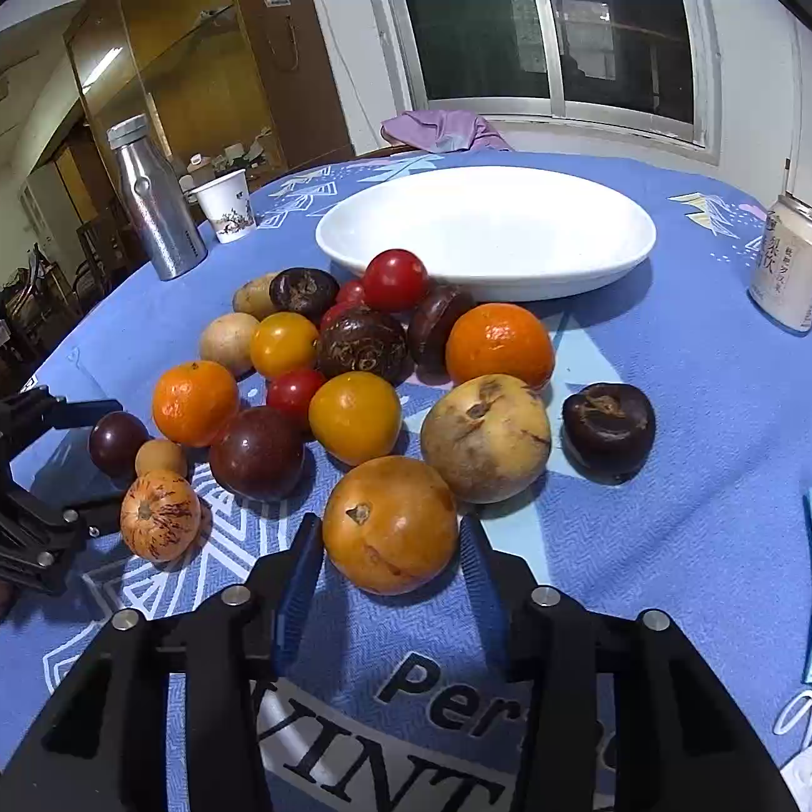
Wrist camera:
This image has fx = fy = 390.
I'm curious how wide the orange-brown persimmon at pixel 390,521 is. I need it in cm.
Approximately 4.2 cm

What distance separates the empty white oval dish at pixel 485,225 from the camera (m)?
Approximately 0.286 m

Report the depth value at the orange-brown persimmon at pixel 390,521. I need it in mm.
Approximately 104 mm

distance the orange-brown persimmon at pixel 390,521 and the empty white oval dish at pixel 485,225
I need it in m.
Approximately 0.277 m

